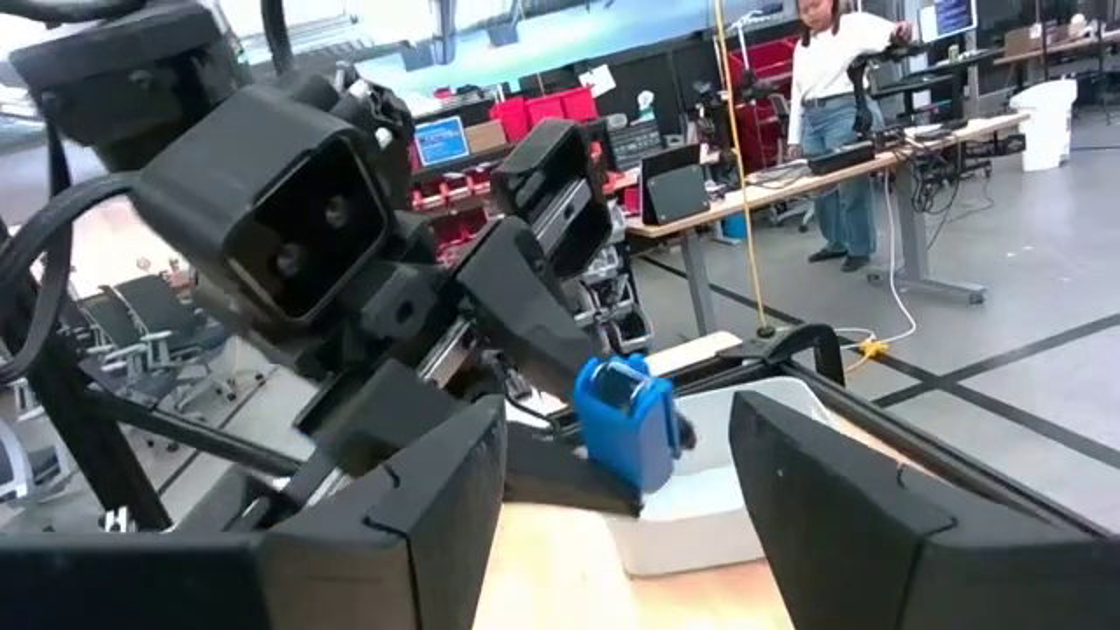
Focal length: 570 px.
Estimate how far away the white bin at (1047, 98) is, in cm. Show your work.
Real size ≈ 60.4 cm
Edges: (1041, 84), (1057, 165)
Apparent size = sqrt((1057 - 1041)^2 + (165 - 84)^2) = 83 px
Depth = focal length * real size / apparent size = 570 * 60.4 / 83 = 414.8 cm
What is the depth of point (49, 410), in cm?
53.7
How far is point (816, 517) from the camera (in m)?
0.077
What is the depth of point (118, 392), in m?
0.556
